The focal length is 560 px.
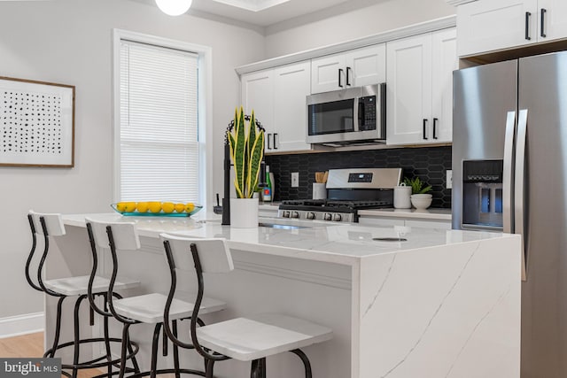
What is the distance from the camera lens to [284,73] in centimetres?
505

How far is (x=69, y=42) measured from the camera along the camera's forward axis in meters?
4.36

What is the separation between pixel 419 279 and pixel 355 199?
3108 millimetres

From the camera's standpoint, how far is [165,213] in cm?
316

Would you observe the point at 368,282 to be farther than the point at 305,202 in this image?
No

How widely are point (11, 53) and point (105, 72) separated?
72 cm

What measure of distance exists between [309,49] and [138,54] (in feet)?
5.12

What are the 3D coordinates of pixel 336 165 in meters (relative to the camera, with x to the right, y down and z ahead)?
(0.48, -0.22, 5.10)

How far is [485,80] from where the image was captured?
10.2ft

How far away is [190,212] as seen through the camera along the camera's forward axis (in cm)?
313

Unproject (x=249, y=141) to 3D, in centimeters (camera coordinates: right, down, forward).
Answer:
(-15, -21, 248)

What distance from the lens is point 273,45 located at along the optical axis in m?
5.66

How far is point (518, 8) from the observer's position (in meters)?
3.12

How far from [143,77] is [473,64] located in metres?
2.76

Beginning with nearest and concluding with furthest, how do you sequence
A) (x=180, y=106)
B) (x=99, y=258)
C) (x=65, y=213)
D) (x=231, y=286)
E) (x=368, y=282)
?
(x=368, y=282) → (x=231, y=286) → (x=99, y=258) → (x=65, y=213) → (x=180, y=106)

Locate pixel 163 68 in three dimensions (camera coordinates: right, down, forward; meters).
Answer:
(-1.06, -1.07, 4.99)

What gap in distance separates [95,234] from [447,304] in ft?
5.06

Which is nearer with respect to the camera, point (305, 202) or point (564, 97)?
point (564, 97)

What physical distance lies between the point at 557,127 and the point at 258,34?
3521mm

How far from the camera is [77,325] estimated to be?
9.20ft

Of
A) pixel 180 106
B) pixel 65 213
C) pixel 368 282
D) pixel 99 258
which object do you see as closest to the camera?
pixel 368 282

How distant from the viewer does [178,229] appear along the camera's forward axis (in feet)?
7.97

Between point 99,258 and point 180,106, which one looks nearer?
point 99,258
